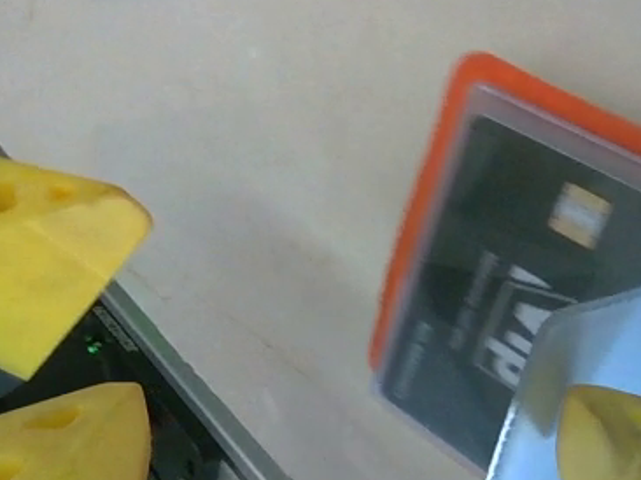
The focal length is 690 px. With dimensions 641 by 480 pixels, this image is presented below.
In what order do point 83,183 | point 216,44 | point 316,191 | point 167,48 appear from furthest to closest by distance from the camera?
1. point 167,48
2. point 216,44
3. point 316,191
4. point 83,183

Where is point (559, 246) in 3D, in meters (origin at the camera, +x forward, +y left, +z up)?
(0.134, -0.047, -0.001)

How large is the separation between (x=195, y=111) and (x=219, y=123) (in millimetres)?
18

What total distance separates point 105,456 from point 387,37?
13.2 cm

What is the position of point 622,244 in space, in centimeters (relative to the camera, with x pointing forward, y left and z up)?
(12.6, -5.6, -0.1)

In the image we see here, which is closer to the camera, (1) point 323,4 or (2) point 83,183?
(2) point 83,183

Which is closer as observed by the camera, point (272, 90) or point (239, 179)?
point (272, 90)

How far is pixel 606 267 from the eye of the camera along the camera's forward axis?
0.424 ft

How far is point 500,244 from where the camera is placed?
0.143 metres

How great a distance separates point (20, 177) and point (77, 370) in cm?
23.9

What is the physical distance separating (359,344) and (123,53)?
173 millimetres

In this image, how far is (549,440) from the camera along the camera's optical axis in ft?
0.355

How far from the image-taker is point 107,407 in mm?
85

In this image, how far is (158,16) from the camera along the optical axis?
10.71 inches

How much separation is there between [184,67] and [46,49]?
152mm

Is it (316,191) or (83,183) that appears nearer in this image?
(83,183)

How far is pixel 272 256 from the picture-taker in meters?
0.254

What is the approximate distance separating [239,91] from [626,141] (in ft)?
0.473

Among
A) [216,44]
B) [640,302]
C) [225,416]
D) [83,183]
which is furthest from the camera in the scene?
[225,416]

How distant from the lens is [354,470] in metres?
0.251

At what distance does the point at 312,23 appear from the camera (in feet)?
0.663

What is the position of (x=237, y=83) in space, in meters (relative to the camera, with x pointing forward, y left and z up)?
(0.242, 0.030, 0.056)

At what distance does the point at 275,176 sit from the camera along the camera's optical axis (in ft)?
0.783
